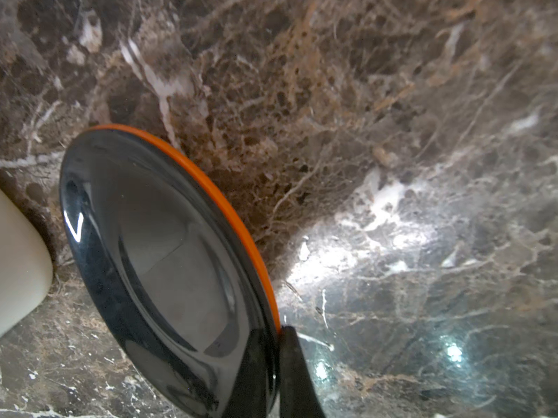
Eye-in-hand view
- I need the actual distance from the spot at (462, 304) to the spot at (313, 43), not the on-screen one. Report lengths in m.
= 0.138
- Check whether the spot at (313, 43) lies at a greater depth than the spot at (462, 304). Write 1 for yes and 0 for no.
= 0
- distance from camera to the spot at (454, 141)? Report lengths in m.
= 0.097
- Give me the direct distance from the spot at (44, 165) to the spot at (225, 20). Report lengths in m.
= 0.144
- What's the range from the camera to the spot at (225, 20)? Report lengths in m.
= 0.098
- The spot at (92, 331): more than 0.3 metres from the lens or not? Write 1 for yes and 0 for no.
= 0
- I'd like the distance from the camera to the spot at (44, 165). Report lengths in m.
= 0.145
